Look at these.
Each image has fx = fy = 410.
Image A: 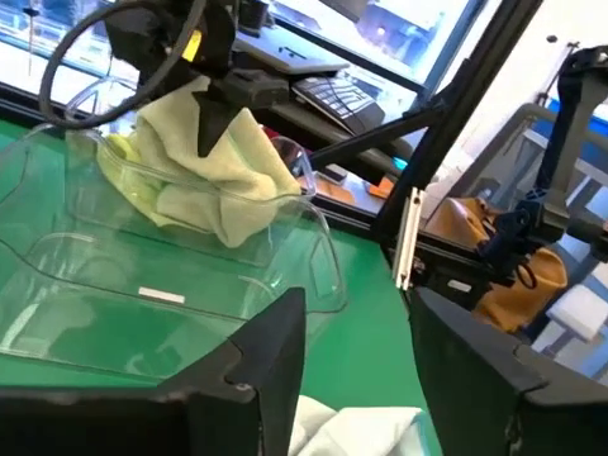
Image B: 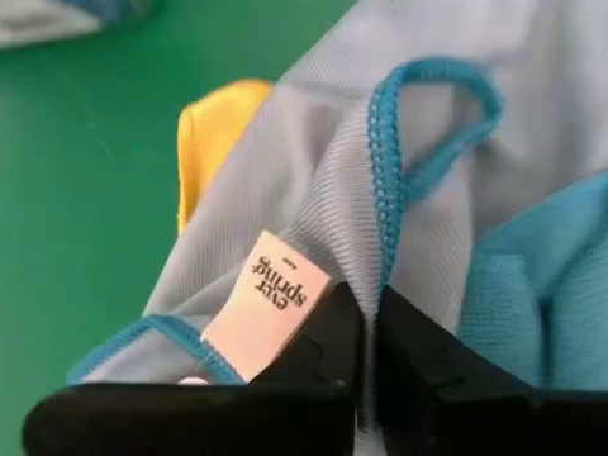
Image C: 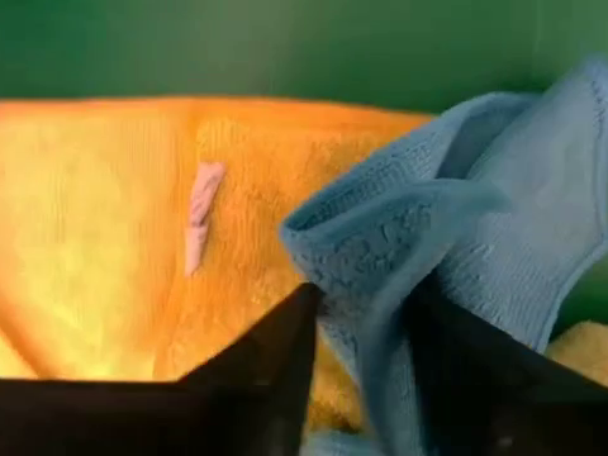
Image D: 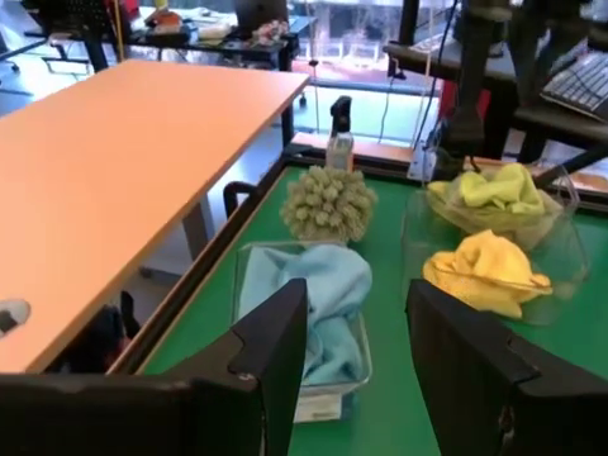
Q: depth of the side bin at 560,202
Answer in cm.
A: 69.4
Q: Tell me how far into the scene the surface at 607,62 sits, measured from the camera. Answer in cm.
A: 120.6
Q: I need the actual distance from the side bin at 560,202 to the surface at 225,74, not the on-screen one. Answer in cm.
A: 118.5
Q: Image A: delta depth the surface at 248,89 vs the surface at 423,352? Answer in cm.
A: 24.6
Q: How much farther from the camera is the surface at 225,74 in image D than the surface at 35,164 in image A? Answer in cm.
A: 115.1
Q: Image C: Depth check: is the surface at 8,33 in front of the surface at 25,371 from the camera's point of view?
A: Yes
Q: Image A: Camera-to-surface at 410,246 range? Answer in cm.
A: 59.5
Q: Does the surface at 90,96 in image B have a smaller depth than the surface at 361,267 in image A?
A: Yes
